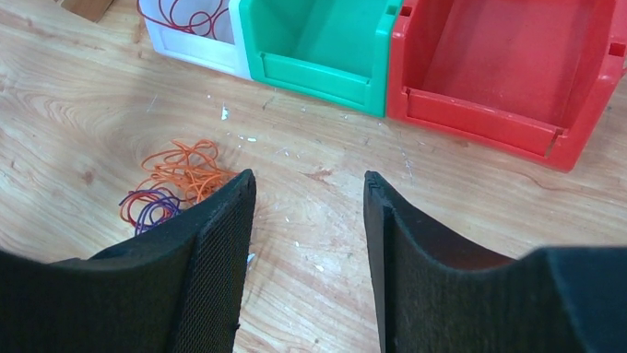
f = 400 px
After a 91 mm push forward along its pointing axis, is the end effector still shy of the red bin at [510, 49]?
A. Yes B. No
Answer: A. Yes
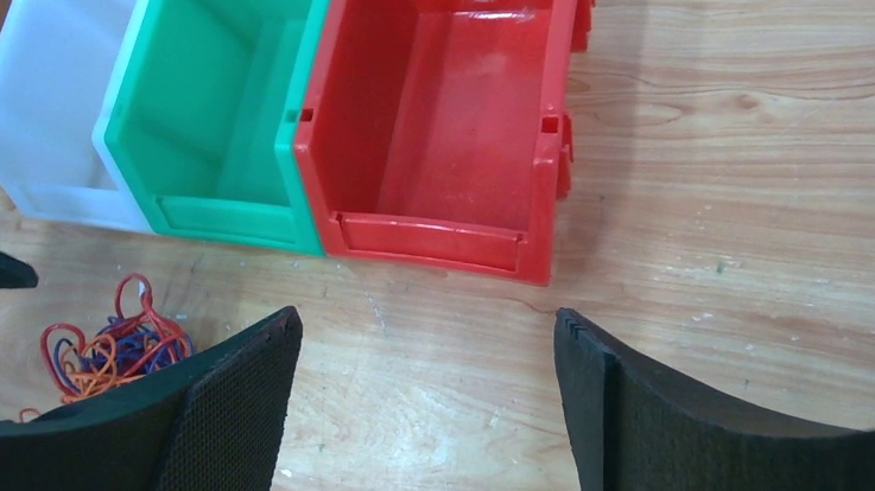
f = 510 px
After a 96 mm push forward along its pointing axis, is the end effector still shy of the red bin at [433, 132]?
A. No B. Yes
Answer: B. Yes
